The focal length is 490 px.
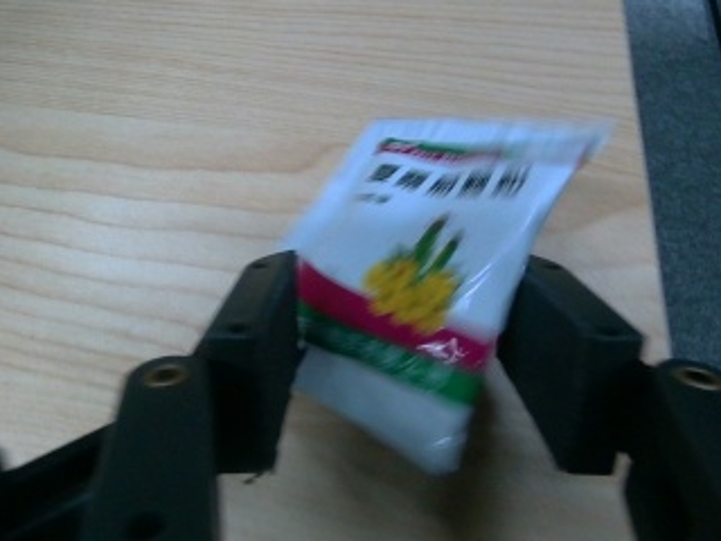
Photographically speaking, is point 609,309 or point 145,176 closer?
point 609,309

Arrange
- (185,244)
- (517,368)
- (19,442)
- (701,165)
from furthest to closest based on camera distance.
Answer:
(701,165)
(185,244)
(19,442)
(517,368)

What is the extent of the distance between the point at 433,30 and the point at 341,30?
3.3 cm

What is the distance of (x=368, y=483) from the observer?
0.350ft

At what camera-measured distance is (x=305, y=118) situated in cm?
15.6

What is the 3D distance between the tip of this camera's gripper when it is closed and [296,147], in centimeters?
6.4

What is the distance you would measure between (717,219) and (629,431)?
1.009 m

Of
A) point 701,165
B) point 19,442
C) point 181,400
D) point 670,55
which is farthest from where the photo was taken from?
point 670,55

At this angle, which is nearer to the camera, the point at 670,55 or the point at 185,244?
the point at 185,244

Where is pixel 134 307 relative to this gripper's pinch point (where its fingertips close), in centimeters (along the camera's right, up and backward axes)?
(-6.5, -0.3, -1.3)

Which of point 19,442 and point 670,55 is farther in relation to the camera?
point 670,55

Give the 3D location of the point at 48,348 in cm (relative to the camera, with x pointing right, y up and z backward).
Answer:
(-7.8, -2.0, -12.1)

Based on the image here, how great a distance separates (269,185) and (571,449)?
0.105 metres

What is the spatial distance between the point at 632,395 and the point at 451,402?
1.06 inches

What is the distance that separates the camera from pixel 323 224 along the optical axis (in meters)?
0.114

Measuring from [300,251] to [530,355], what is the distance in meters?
0.053

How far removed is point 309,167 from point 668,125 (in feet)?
3.524

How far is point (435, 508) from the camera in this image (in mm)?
104

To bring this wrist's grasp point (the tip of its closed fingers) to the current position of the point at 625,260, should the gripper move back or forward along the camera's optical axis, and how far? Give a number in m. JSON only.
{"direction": "forward", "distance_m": 0.020}

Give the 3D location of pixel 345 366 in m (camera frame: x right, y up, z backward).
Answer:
(-0.003, -0.018, -0.092)

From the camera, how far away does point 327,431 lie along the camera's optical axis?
111 millimetres

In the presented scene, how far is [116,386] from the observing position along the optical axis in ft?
0.381

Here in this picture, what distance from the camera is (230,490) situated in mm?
106

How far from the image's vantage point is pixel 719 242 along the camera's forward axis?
0.858 meters

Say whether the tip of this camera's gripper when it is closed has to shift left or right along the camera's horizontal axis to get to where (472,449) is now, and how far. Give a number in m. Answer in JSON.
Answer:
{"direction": "right", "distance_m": 0.018}

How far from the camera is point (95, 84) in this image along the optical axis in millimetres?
164

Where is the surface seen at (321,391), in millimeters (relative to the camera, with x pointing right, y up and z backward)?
(-8, -23, -94)
